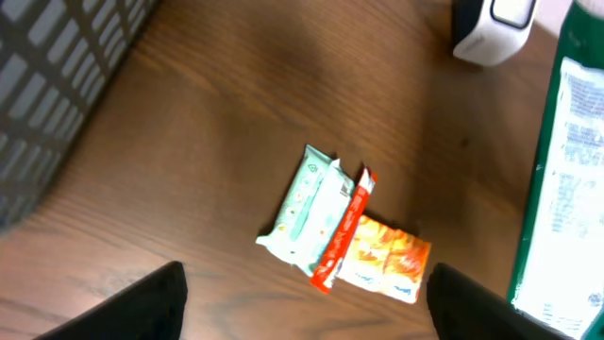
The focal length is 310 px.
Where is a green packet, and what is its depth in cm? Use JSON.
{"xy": [317, 198], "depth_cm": 33.7}
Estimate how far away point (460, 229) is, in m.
0.425
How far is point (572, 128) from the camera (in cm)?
19.8
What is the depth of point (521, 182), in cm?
47.4
